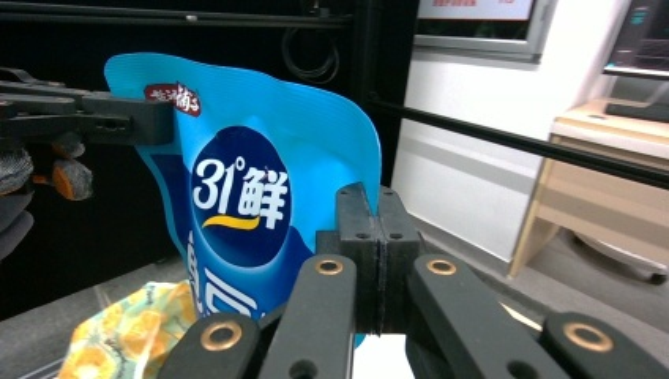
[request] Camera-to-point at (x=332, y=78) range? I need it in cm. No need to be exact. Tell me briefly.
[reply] 150 centimeters.
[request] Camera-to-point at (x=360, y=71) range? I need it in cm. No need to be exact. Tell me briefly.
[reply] 146 centimeters.
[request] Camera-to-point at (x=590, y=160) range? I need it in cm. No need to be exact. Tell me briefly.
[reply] 94 centimeters.
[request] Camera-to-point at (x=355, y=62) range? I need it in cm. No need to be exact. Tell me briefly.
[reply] 146 centimeters.
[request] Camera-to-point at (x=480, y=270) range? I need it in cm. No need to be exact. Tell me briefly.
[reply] 160 centimeters.
